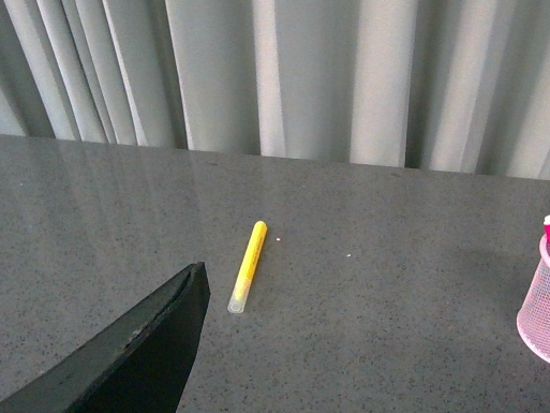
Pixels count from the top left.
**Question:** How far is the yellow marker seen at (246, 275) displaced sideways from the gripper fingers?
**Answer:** left: 10cm

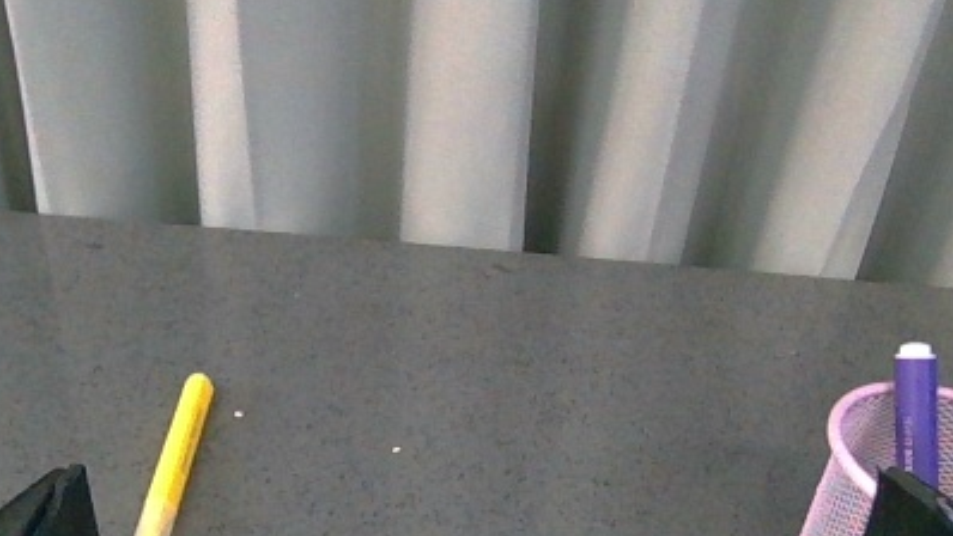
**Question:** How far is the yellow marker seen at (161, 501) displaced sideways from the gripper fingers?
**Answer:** left: 11cm

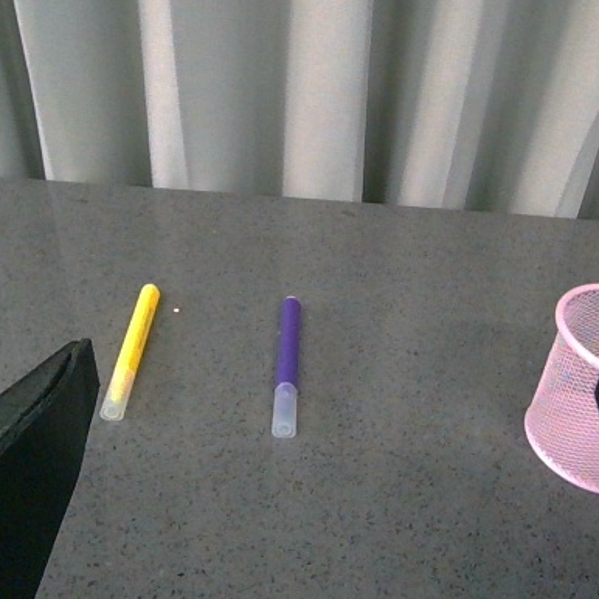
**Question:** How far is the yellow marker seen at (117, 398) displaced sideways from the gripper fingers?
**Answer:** left: 12cm

